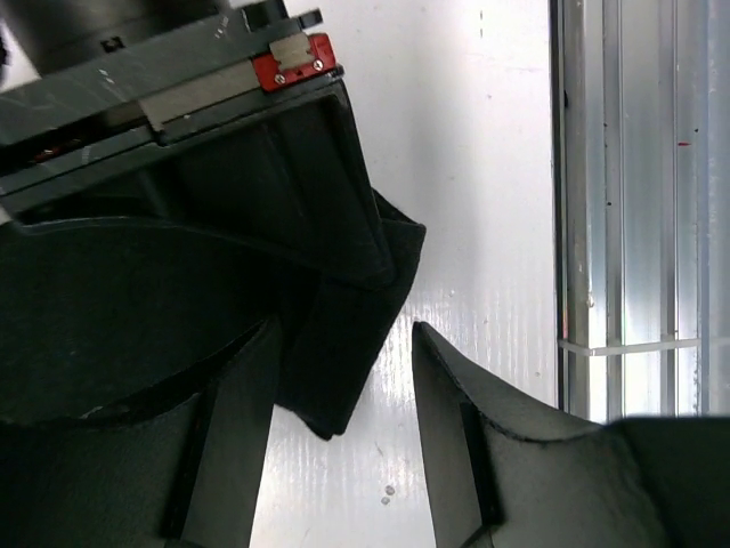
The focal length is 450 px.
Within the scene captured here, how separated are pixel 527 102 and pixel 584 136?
0.106 ft

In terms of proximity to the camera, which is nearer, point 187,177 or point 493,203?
point 187,177

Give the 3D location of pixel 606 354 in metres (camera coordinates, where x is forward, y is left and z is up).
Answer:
(0.215, -0.118, -0.037)

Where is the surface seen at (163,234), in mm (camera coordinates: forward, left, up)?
(178, 80, 17)

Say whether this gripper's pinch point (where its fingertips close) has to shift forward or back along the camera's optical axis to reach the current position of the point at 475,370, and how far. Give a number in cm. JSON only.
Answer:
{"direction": "back", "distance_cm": 4.9}

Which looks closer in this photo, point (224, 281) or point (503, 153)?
point (224, 281)

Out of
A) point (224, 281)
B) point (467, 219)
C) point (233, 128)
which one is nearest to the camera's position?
point (233, 128)

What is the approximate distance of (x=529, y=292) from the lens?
210 mm

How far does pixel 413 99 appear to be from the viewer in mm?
198

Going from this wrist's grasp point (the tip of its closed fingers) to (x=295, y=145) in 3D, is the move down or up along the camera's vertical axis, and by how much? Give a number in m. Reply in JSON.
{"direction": "up", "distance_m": 0.057}

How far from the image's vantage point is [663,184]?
8.49 inches

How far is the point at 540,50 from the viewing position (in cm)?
20.6

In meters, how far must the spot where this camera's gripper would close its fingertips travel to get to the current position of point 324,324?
0.033

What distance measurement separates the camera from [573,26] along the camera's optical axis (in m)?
0.208

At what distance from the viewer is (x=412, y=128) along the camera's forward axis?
0.651ft

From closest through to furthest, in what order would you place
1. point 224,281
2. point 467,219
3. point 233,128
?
point 233,128 → point 224,281 → point 467,219

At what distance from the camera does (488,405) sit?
80 millimetres

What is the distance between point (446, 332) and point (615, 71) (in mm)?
149

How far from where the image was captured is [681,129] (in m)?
0.216

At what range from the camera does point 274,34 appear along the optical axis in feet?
0.343

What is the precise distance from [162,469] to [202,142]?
0.084 meters

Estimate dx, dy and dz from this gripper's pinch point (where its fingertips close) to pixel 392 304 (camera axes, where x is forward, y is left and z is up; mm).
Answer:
(31, -18, 7)

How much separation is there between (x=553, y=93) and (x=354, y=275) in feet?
0.443

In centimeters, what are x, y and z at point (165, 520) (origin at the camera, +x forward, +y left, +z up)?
(6.9, 3.1, -3.8)

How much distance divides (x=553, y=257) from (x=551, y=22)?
11.0 centimetres

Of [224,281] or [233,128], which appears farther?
[224,281]
